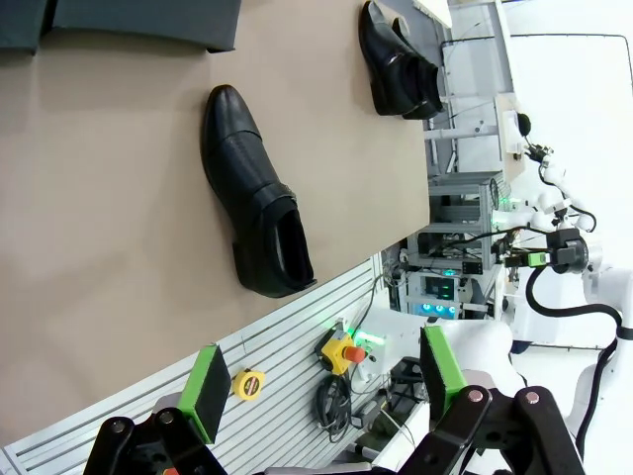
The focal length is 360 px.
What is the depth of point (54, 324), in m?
0.283
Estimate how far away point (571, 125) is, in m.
2.767
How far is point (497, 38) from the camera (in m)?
2.859
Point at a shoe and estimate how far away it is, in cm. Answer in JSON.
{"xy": [255, 198], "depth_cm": 39.7}
